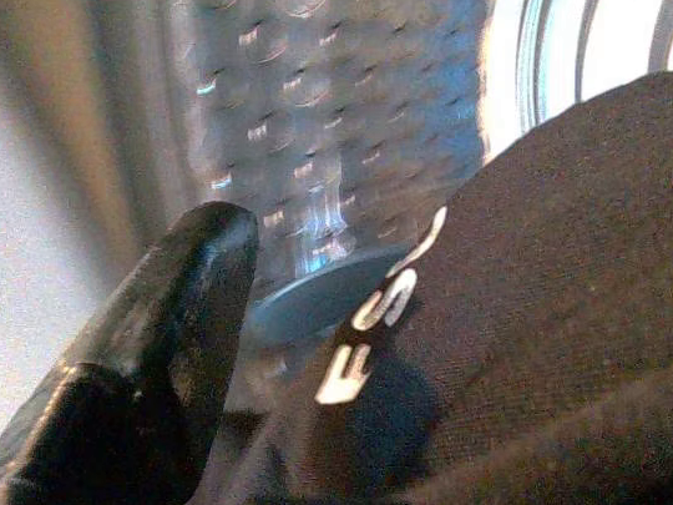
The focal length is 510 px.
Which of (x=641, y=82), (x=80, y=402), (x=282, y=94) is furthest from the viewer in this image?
(x=282, y=94)

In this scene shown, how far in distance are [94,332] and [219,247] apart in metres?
0.022

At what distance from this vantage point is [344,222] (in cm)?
31.0

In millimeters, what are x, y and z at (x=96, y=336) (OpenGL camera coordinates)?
(-29, -10, -61)

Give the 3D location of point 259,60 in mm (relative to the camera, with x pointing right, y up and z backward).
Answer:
(-40, 101, -261)

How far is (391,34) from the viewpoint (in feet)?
1.039

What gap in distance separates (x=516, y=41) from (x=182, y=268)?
1.385ft

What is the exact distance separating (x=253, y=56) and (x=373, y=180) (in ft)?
0.356

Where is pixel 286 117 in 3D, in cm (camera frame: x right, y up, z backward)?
(-2.8, 7.5, -27.7)

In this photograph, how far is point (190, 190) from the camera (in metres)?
0.242

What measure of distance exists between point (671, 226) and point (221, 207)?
7.0 centimetres

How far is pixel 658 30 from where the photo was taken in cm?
41.8

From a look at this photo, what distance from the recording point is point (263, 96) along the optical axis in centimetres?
26.6

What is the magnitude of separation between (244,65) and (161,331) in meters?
0.222

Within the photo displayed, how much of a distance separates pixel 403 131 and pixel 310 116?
78 millimetres

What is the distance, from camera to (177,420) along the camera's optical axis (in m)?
0.065

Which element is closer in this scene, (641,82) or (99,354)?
(99,354)

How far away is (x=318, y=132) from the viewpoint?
293mm

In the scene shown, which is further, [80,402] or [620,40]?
[620,40]

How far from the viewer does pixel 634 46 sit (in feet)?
1.394

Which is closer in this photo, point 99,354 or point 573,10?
point 99,354

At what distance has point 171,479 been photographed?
0.067 meters

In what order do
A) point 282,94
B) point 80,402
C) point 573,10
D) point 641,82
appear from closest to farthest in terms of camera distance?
point 80,402 < point 641,82 < point 282,94 < point 573,10
